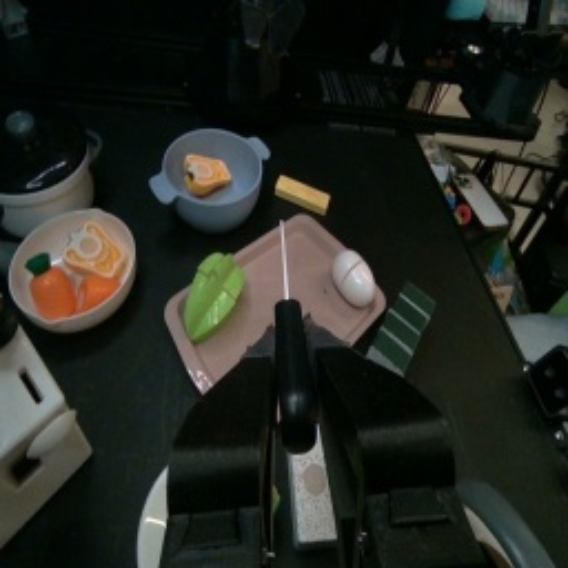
Input: How do I get the green vegetable at <218, 285> to the location of the white egg at <353, 278>? Answer in camera directions: left/right, up/down, forward/back.
A. 14.1 cm to the right, 0.6 cm up, 3.5 cm forward B. 14.1 cm to the left, 0.6 cm up, 3.5 cm forward
Output: A
Input: Hey, quick question: would the green vegetable be too wide for the gripper if the fingers open to 10 cm?
A. No B. Yes
Output: A
